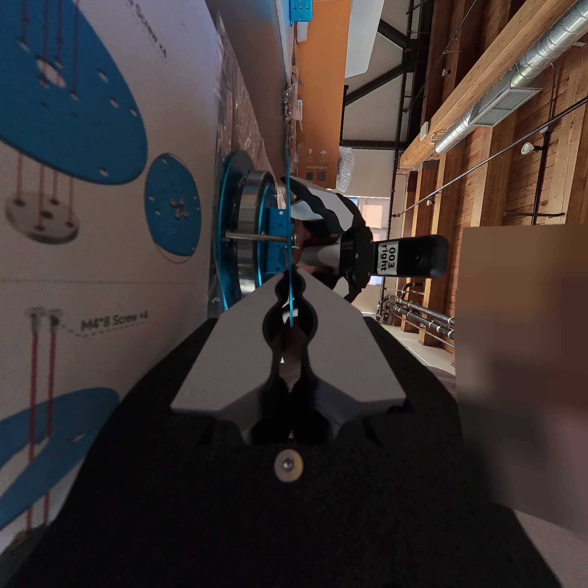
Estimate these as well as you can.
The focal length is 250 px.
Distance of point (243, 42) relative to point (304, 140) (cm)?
Around 36.8 centimeters, point to point.
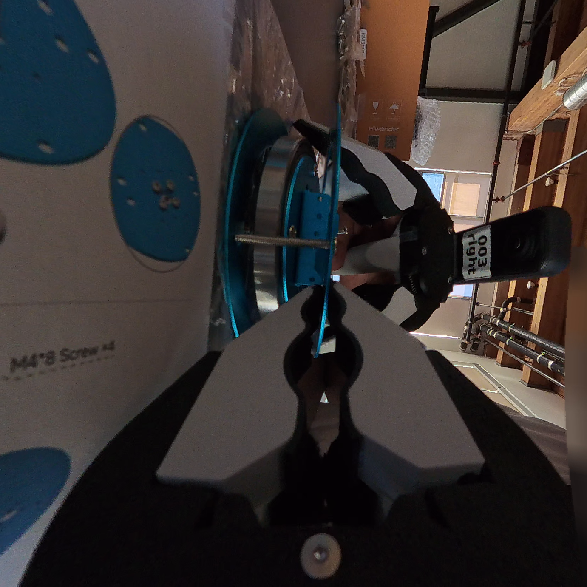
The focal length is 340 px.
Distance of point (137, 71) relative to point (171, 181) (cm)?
Around 2.3 centimeters, point to point.
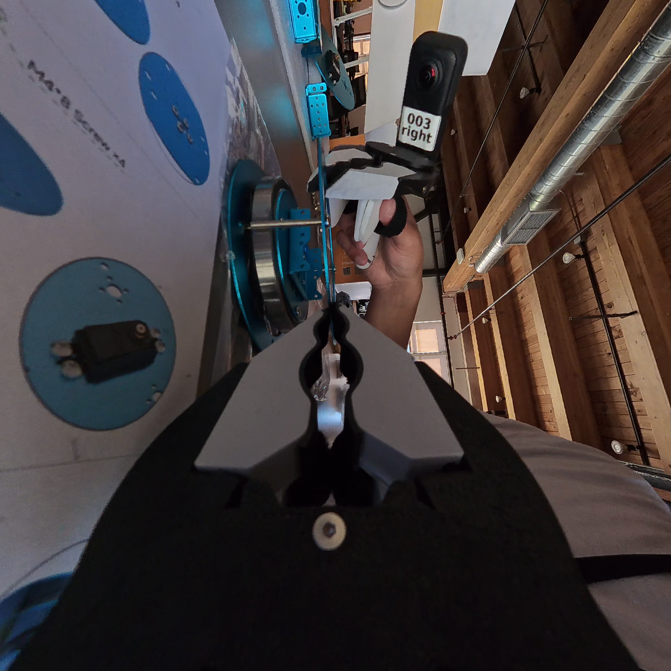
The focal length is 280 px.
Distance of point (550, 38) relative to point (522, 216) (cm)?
Around 200.1 centimeters, point to point.
